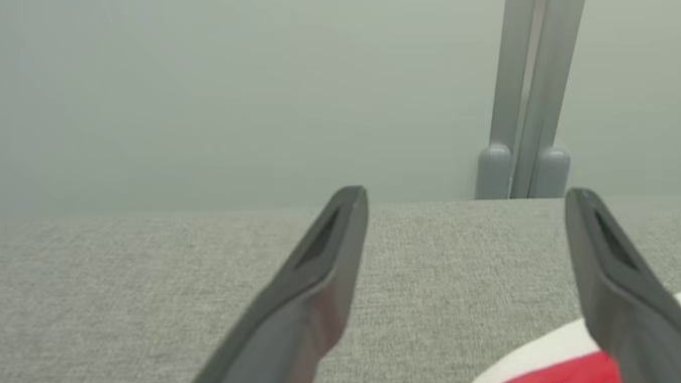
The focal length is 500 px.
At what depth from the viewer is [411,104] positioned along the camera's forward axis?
21.06 inches

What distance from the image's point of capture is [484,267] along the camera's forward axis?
0.219 m

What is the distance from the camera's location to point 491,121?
54.1 centimetres

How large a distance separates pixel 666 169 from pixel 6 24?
28.23 inches

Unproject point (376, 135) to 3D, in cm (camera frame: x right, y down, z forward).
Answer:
(4.1, -6.3, 56.0)

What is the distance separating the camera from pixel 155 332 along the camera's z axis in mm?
204

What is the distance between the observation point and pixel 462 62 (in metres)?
0.503

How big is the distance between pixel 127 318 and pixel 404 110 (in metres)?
0.385

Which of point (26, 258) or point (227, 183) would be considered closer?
point (26, 258)

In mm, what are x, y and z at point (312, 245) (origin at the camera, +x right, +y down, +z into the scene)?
(-4, 9, 92)

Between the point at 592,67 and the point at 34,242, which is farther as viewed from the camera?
the point at 592,67

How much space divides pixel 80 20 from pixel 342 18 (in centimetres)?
23.9

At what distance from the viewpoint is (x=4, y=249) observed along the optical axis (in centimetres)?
26.6

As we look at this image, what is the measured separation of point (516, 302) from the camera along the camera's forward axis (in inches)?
7.79

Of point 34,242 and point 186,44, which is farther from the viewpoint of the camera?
point 186,44

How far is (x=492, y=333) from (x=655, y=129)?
472 mm

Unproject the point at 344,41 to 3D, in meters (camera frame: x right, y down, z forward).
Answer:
(0.005, -0.150, 0.501)

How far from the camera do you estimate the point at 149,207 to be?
2.062ft

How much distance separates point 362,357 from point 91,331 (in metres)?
0.103

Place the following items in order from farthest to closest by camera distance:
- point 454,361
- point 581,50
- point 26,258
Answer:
point 581,50, point 26,258, point 454,361

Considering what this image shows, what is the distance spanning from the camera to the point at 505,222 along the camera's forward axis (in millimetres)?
253

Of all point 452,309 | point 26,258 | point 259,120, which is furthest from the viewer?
point 259,120
